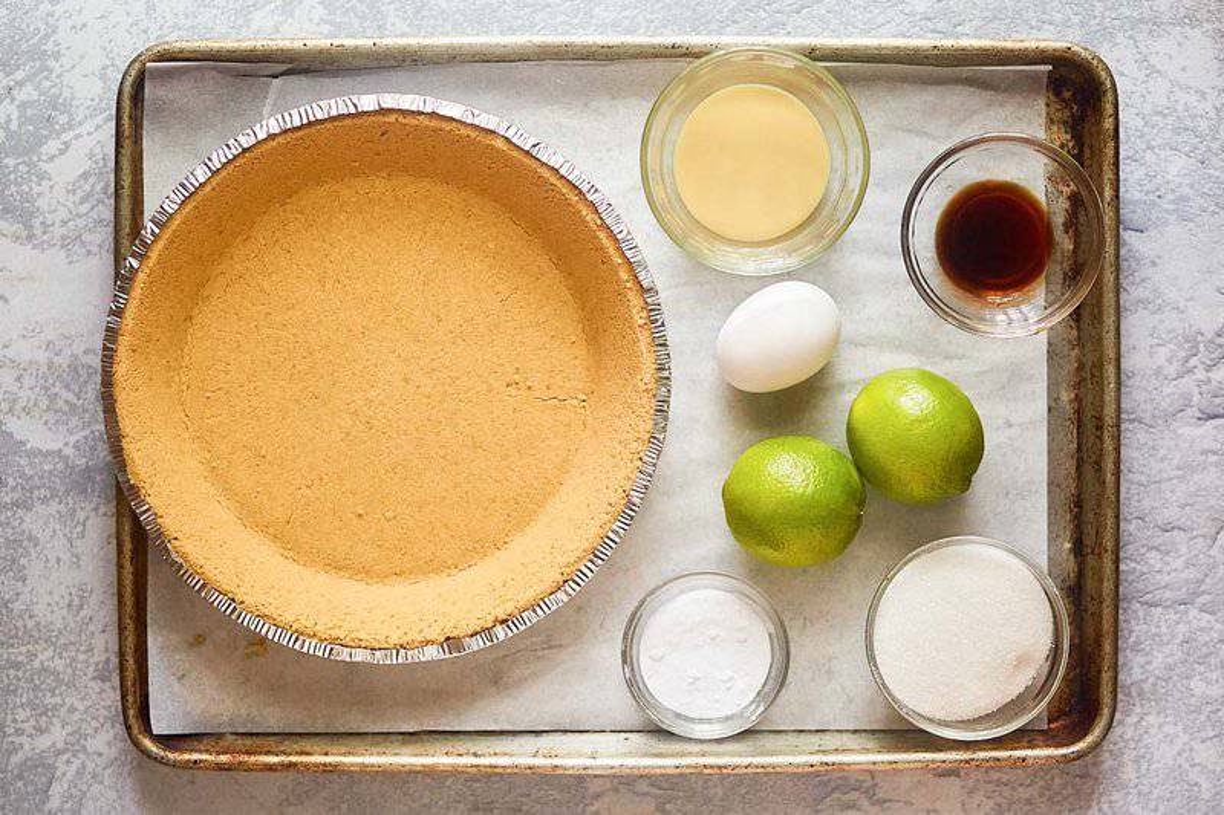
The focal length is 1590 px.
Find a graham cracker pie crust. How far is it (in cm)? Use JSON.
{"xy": [384, 381], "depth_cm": 71.4}
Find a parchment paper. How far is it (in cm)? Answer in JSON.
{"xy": [695, 441], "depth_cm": 72.0}
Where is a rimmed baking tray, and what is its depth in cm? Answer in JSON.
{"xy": [750, 750], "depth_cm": 70.8}
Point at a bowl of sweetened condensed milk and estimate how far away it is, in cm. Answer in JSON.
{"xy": [755, 161], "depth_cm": 70.2}
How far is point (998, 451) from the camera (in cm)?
72.1
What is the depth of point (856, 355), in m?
0.719
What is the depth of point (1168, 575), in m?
0.745
